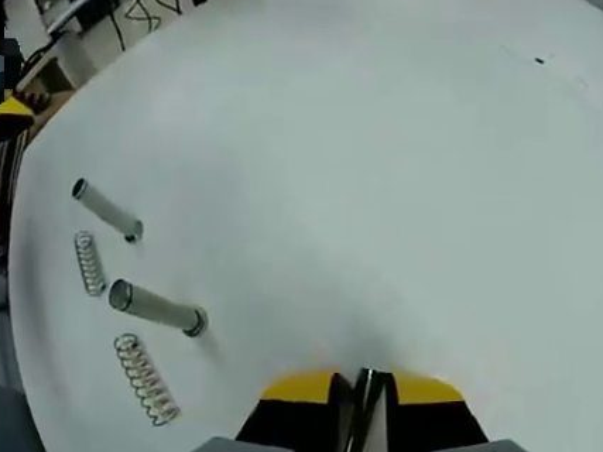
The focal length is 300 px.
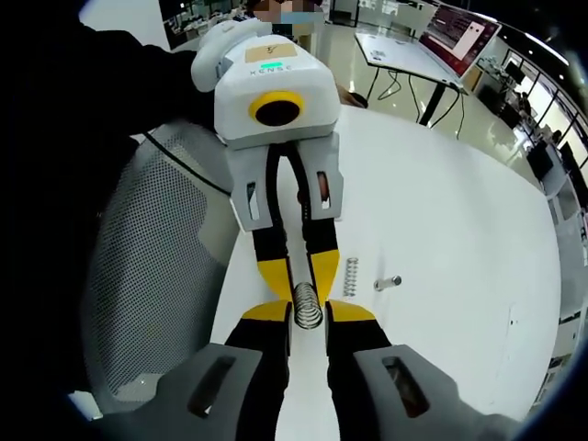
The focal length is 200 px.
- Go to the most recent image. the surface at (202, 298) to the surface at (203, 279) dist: 3 centimeters
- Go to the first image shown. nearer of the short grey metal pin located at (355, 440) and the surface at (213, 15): the short grey metal pin located at (355, 440)
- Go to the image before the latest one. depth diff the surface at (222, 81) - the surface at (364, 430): 14 centimeters
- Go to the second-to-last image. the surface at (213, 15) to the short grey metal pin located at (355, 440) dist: 52 centimeters
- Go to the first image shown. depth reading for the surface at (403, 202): 15 centimeters
